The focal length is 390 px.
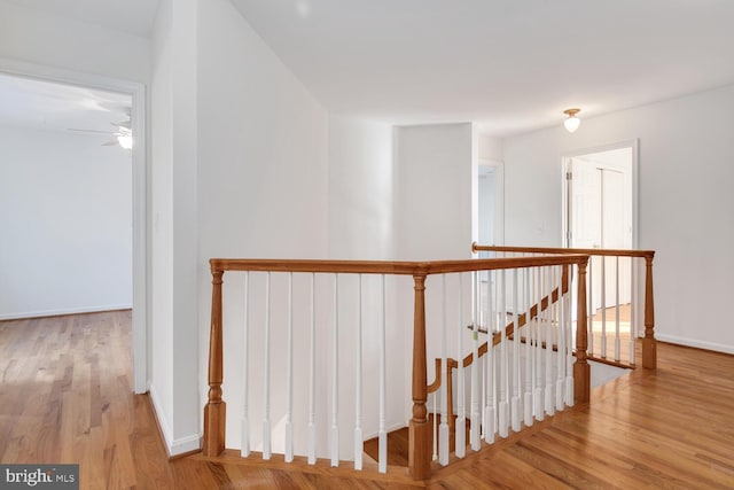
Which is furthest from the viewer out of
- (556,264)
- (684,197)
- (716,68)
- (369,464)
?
(684,197)

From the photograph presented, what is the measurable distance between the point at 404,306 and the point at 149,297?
2705 millimetres

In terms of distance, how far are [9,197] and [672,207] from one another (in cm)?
766

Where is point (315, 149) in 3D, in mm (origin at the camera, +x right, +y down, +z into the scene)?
(-467, -870, 3566)

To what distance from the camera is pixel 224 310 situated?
2176 mm

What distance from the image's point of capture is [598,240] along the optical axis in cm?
521

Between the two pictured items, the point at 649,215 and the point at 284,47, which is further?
the point at 649,215

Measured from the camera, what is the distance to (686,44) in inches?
106

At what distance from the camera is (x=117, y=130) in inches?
199

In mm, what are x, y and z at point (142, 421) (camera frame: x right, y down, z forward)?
(-1318, 1038, 2293)

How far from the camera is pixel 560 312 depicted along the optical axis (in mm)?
2414

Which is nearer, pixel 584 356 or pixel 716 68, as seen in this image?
pixel 584 356

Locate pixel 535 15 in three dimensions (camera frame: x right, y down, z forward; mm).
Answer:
(1004, -1371, 2332)

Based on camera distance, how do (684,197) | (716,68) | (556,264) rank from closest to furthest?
(556,264), (716,68), (684,197)

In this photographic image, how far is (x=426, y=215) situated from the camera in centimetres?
466

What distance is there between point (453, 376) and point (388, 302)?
1112 mm

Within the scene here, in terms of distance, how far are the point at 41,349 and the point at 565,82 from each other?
5.40 metres

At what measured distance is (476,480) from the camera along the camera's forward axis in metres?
1.75

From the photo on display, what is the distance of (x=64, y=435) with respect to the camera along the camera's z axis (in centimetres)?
213

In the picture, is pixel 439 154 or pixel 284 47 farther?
pixel 439 154

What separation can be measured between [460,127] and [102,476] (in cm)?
435

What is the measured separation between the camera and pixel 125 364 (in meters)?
3.33

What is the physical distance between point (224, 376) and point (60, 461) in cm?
81
